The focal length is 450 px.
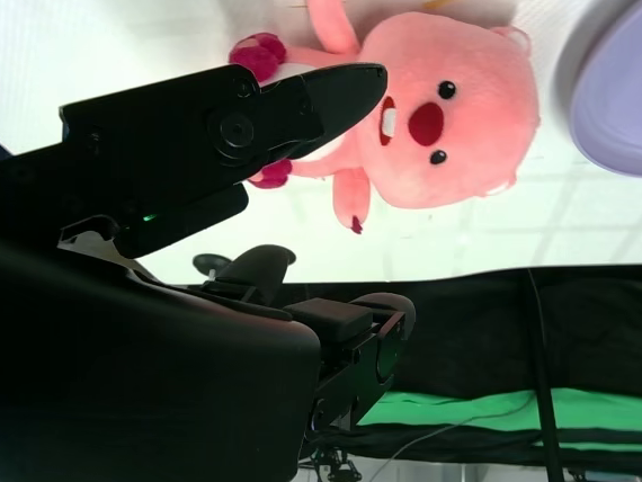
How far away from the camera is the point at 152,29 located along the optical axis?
0.29m

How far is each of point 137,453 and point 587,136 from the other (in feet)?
1.19

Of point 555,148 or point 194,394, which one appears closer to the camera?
point 194,394

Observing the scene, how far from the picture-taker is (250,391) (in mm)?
73

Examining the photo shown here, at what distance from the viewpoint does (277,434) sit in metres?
0.08

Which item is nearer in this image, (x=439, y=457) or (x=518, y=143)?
(x=518, y=143)

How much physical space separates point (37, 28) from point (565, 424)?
1.02 m

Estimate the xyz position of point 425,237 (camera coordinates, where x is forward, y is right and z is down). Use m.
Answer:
(0.477, 0.112, -0.004)

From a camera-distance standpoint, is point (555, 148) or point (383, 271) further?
point (383, 271)

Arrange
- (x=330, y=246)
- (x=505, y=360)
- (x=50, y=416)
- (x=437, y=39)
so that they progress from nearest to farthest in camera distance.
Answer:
1. (x=50, y=416)
2. (x=437, y=39)
3. (x=330, y=246)
4. (x=505, y=360)

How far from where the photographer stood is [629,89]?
0.29 metres

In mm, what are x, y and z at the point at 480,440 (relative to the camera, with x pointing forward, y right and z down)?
(1005, 364, 457)

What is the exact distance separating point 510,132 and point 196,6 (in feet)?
0.66

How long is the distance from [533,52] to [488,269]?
299 millimetres

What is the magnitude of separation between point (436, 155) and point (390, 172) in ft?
0.09

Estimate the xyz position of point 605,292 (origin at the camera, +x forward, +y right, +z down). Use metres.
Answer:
(0.797, 0.521, 0.094)

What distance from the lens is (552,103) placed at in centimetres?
31.6

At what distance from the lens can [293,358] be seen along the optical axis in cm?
7.9

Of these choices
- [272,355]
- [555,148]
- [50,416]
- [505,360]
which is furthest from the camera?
[505,360]

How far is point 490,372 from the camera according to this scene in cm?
78.7

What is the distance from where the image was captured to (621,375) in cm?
74.2

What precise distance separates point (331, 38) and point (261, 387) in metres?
0.25

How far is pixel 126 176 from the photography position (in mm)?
73
